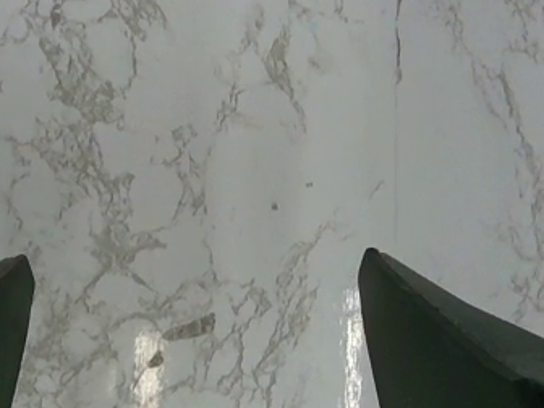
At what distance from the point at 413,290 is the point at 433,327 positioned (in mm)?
14

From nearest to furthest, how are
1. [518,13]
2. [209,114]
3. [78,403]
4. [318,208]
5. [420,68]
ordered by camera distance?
[78,403] < [209,114] < [318,208] < [420,68] < [518,13]

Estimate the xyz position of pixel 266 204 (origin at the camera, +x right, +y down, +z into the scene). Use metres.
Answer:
(-0.003, 0.000, 0.312)

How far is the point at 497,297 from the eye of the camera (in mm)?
372

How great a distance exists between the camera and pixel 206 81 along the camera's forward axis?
0.303 meters

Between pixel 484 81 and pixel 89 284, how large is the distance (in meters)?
0.252

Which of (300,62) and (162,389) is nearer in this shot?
(162,389)

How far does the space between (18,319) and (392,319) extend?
0.254 ft

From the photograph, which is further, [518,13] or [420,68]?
[518,13]

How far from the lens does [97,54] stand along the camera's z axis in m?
0.280

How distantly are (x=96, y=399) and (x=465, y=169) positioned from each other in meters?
0.233

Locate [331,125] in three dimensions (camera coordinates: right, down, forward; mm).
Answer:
(29, -40, 332)

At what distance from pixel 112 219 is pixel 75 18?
0.302 feet

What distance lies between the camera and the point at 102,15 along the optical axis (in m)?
0.282

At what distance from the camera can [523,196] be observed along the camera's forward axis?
386 mm

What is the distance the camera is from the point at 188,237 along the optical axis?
29.3 cm

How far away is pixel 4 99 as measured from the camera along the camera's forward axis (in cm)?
26.1

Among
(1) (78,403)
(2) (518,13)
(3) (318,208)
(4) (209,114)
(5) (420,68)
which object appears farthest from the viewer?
(2) (518,13)

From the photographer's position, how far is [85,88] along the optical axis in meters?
0.277

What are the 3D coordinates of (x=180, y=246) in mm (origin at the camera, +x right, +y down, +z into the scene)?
(-43, 20, 292)

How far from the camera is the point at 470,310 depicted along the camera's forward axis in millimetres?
113

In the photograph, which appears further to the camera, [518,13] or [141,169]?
[518,13]

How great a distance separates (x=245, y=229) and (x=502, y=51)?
0.646 feet
